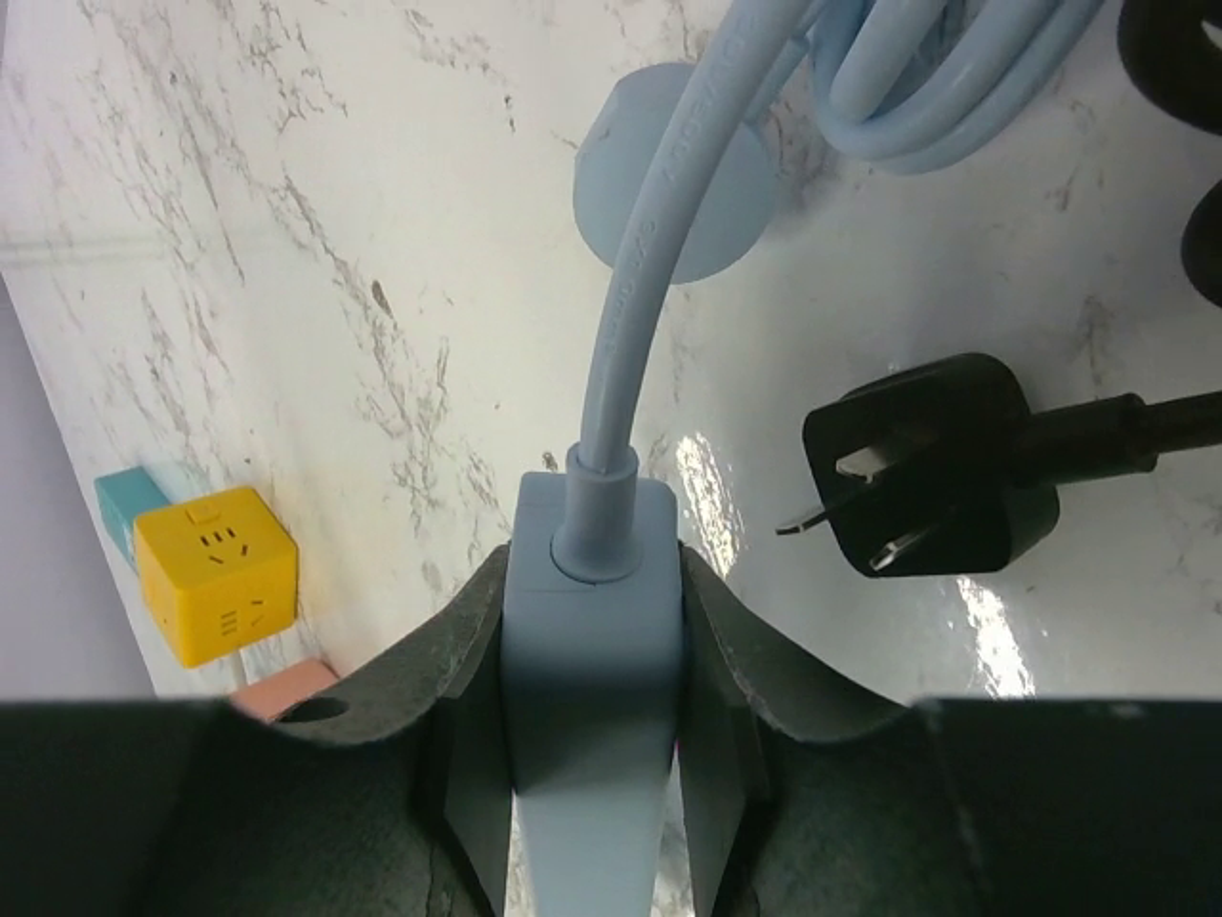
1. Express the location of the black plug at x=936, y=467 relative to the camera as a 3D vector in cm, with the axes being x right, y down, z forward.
5.2, 0.1, 11.8
